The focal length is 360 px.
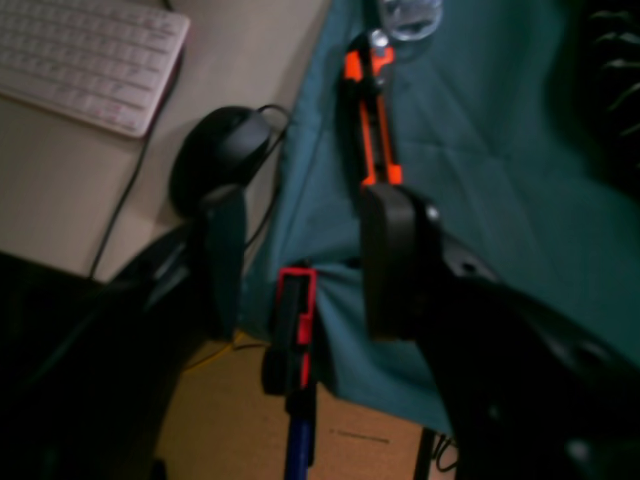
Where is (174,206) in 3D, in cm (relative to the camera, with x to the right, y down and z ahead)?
(-12.3, -2.8, 30.5)

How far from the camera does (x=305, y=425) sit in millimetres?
298

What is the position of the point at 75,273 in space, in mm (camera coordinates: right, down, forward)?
(-217, 29, 316)

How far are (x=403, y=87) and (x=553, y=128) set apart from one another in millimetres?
122

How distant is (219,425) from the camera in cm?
98.0

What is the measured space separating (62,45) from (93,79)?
0.194 feet

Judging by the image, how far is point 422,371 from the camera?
0.839 ft

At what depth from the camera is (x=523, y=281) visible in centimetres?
26.0

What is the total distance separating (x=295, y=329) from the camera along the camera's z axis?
252 millimetres

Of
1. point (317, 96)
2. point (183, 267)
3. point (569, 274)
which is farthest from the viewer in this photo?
point (317, 96)

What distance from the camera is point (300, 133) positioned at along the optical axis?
305 mm

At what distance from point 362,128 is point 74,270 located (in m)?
0.28

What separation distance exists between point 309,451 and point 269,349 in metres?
0.12

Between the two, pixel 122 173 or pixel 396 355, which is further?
pixel 122 173

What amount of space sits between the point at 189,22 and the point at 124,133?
0.397ft

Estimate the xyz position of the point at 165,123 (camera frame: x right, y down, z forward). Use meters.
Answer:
(-0.144, -0.109, 0.337)

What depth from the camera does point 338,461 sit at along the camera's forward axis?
0.93 m

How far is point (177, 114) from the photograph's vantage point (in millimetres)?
337

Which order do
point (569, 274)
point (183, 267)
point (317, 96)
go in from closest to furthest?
1. point (183, 267)
2. point (569, 274)
3. point (317, 96)

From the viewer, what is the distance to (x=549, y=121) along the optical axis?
0.29m

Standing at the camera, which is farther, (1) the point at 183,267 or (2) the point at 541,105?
(2) the point at 541,105

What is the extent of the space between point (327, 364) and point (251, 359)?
81.8 centimetres

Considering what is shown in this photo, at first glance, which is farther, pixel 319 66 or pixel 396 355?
pixel 319 66
